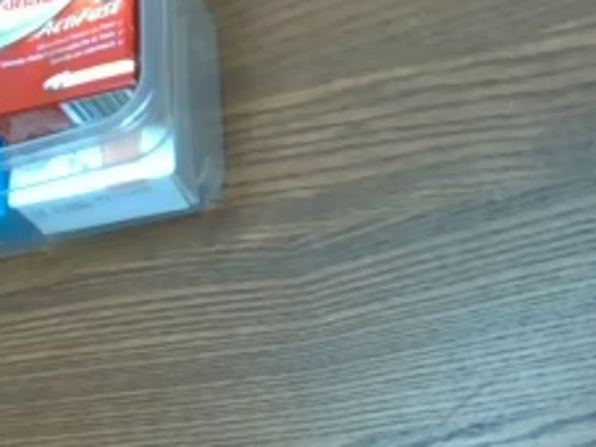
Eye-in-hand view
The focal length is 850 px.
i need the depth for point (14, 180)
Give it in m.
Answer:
around 0.378m
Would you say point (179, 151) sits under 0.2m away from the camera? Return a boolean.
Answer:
false
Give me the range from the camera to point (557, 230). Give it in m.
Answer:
around 0.346m
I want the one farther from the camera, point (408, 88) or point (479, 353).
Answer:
point (408, 88)
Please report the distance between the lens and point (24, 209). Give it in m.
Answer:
around 0.378m
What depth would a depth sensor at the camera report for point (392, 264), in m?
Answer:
around 0.361m
